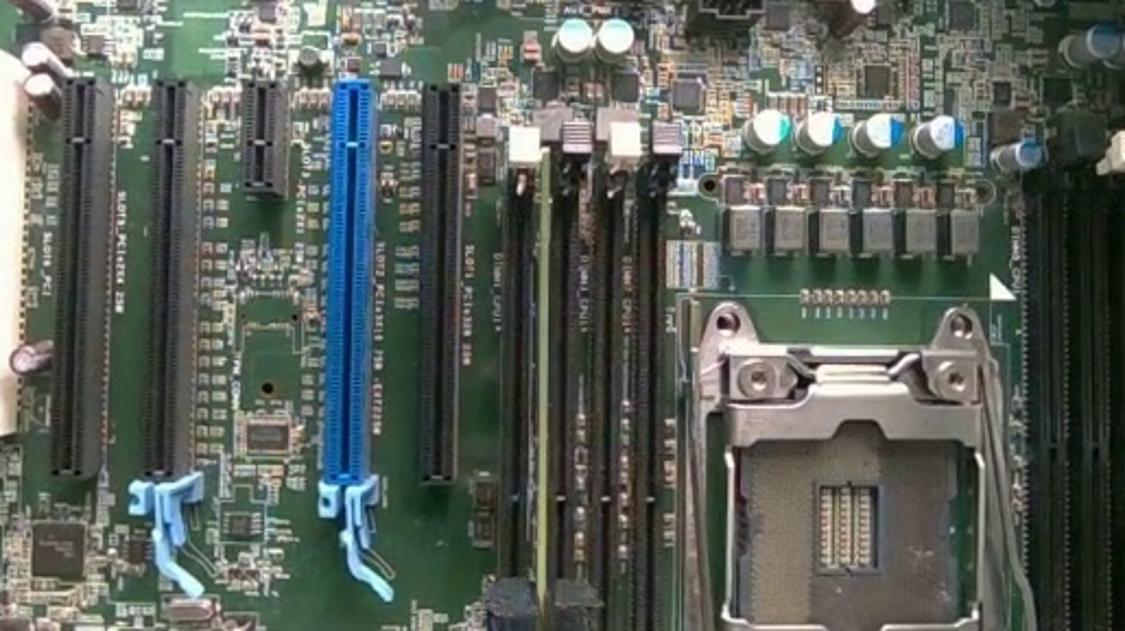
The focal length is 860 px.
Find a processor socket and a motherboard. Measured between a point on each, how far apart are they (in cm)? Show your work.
Processor socket: at (846, 507), depth ≈ 19.9 cm
Motherboard: at (258, 356), depth ≈ 20.0 cm
Gap in the image plane ≈ 14.1 cm
Depth gap = 20.0 - 19.9 = 0.1 cm
Straight-line distance = sqrt(gap in the image plane^2 + depth gap^2) = sqrt(14.1^2 + 0.1^2) = 14.1 cm
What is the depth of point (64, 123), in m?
0.194
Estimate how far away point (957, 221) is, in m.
0.200
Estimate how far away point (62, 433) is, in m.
0.191
